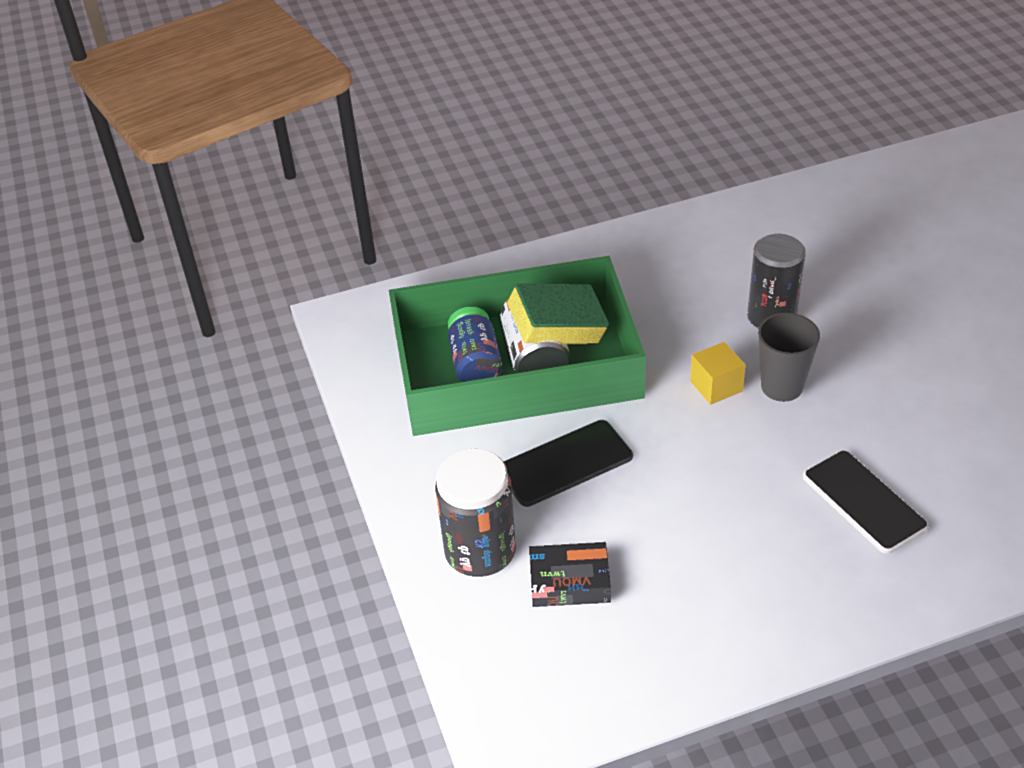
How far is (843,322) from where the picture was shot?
70.13 inches

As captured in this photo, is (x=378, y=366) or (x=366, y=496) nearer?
(x=366, y=496)

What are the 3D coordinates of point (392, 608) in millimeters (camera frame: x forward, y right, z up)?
(2221, -200, -375)

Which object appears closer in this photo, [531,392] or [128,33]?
[531,392]

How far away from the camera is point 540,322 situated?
164.7cm

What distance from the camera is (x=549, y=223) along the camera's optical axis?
292.1cm

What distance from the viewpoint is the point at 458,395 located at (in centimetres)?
163.7

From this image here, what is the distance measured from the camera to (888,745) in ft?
6.563

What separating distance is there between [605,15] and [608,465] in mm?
2200

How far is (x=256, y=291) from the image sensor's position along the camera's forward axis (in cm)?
281.0

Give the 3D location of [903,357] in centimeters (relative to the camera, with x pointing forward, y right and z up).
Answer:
(172.9, 50.9, 3.4)

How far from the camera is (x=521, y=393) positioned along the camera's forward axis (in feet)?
5.429

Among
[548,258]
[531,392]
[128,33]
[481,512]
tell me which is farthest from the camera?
[128,33]

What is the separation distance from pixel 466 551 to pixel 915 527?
51.6 centimetres

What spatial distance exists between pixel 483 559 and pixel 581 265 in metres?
0.479

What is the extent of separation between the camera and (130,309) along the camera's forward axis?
2.789m

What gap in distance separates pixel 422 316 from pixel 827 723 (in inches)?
35.02
